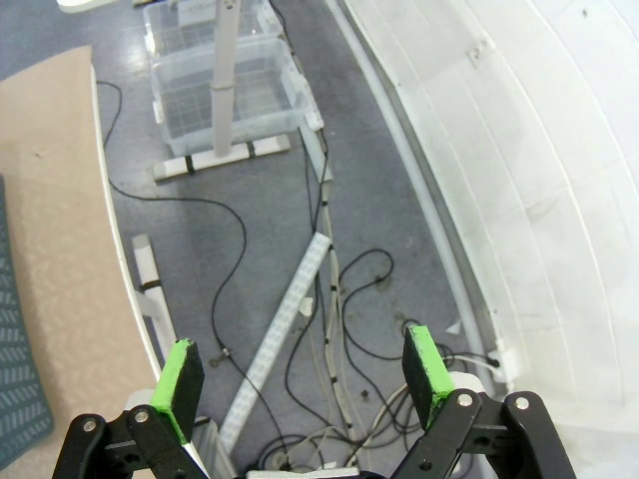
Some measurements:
The camera's distance to point (x=316, y=17) comes out to 1.5 m.
The floor near (x=334, y=150) sits 1.4 m from the camera.
Point (x=364, y=115) is more remote from the camera than point (x=181, y=286) by 0.3 m.
Measured in 3D, the distance from the floor near (x=334, y=150) to point (x=485, y=296) is 0.8 m.
The distance from point (x=233, y=28) to point (x=311, y=84) is 0.8 m.
The camera is separated from point (x=233, y=28) by 0.6 m.
